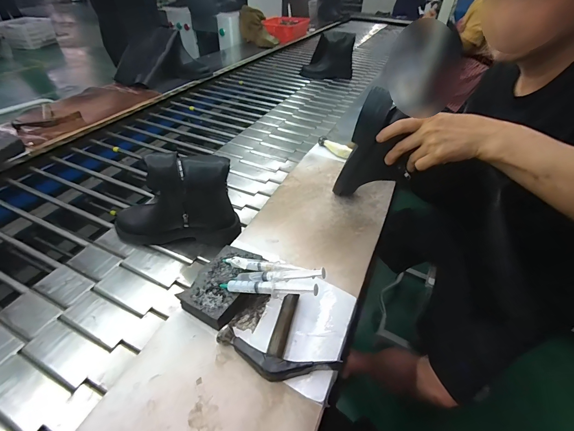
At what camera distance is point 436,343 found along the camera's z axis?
802mm

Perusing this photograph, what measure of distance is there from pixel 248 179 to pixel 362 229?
1.186ft

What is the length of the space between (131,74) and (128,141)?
1.430 ft

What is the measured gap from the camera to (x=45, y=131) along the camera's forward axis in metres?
0.886

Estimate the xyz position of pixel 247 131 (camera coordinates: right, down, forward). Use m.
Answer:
(-0.140, -0.297, 1.043)

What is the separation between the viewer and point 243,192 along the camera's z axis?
775mm

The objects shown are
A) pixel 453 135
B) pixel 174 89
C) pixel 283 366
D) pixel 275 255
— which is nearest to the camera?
pixel 283 366

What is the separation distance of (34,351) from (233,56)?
204.0cm

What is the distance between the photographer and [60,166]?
875 millimetres

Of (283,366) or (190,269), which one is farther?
(190,269)

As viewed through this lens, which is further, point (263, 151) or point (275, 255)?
point (263, 151)

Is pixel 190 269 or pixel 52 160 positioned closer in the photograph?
pixel 190 269

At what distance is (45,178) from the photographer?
0.812 meters

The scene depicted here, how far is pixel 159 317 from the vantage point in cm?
50.4

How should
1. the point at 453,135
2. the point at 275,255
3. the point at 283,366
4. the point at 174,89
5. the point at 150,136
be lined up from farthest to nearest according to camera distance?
1. the point at 174,89
2. the point at 150,136
3. the point at 275,255
4. the point at 453,135
5. the point at 283,366

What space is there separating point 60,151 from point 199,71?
71.5 cm

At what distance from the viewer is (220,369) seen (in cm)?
39.3

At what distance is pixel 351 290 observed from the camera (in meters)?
0.499

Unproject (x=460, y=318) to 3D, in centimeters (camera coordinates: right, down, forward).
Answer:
(43.8, 26.0, 74.2)

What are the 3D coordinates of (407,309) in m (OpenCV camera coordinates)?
(0.528, 0.411, 1.283)

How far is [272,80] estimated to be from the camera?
1.504 m

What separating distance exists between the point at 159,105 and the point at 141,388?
43.81 inches

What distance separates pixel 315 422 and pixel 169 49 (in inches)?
56.74
